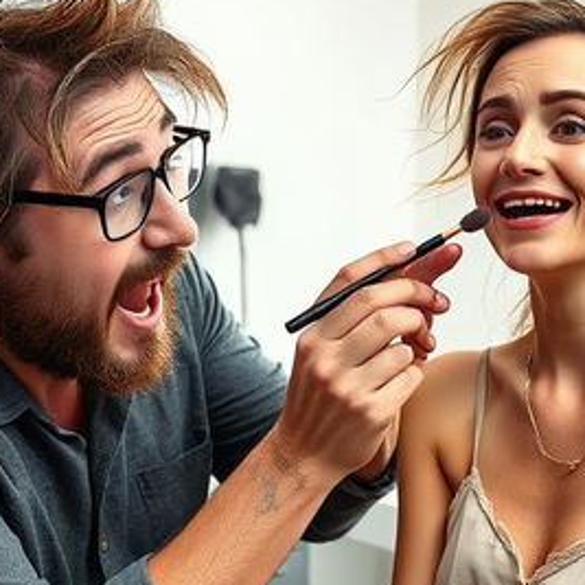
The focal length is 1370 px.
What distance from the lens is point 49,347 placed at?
121 cm

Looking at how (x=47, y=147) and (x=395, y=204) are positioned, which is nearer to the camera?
(x=47, y=147)

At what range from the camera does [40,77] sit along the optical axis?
3.88 feet

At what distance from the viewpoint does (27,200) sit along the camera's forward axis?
1.16m

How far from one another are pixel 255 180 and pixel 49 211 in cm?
183

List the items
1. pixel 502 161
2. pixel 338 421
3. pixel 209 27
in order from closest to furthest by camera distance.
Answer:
pixel 338 421
pixel 502 161
pixel 209 27

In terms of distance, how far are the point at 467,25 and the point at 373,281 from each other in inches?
14.2

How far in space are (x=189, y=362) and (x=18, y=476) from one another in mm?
269

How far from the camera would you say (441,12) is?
313 centimetres

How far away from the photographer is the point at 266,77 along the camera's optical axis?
10.00 feet

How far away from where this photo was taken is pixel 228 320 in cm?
148

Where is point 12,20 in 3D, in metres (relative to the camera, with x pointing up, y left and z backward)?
(0.23, 0.24, -1.21)

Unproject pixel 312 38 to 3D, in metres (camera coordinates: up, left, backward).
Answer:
(0.57, -0.05, -3.10)

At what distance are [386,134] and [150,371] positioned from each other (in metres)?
2.04

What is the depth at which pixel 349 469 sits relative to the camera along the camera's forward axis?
1039mm

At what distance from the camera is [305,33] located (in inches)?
122

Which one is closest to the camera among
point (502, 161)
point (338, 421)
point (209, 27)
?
point (338, 421)

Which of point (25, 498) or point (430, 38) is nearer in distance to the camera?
point (25, 498)

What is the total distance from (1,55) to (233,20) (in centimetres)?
186

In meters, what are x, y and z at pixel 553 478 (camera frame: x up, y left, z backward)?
(-0.16, -0.23, -1.19)

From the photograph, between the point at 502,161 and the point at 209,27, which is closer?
the point at 502,161

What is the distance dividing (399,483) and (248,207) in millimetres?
1720

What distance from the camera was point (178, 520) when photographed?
1344 millimetres
